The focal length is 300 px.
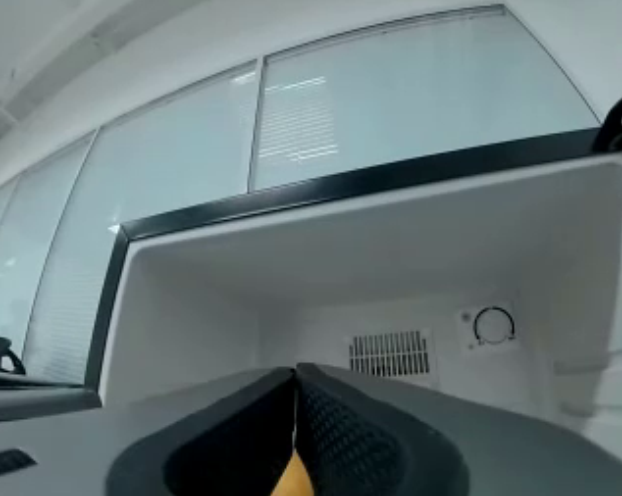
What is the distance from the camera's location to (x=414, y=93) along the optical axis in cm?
80.4

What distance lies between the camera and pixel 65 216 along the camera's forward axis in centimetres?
120.8

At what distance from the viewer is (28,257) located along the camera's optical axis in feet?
3.941

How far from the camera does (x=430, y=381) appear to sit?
29.6 cm

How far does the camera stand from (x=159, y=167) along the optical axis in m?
1.065

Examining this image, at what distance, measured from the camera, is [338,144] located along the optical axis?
822mm

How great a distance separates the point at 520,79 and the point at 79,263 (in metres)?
1.729

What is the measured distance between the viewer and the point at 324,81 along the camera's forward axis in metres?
0.946

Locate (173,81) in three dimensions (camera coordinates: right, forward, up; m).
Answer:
(-0.703, 1.280, 0.845)

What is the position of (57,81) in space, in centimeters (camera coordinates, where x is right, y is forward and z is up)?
(-233.8, 193.5, 149.4)

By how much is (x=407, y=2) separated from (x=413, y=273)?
1297 millimetres

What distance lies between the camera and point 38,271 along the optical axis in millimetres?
1124

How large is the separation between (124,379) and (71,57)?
9.853 feet

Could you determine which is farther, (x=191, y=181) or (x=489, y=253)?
(x=191, y=181)

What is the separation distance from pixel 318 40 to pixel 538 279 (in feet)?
3.929

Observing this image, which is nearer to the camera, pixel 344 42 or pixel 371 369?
pixel 371 369

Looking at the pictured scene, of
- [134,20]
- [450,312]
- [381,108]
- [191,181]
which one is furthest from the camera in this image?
[134,20]

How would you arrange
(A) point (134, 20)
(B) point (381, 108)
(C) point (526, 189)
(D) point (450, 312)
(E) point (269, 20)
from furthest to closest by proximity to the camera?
(A) point (134, 20) → (E) point (269, 20) → (B) point (381, 108) → (D) point (450, 312) → (C) point (526, 189)

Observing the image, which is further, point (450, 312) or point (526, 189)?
point (450, 312)

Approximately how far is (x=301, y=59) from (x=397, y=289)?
1.092 meters

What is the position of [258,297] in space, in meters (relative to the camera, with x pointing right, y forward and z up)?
(-0.059, 0.326, -0.055)

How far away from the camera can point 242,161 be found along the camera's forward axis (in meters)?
0.921

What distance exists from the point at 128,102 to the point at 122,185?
24.78 inches
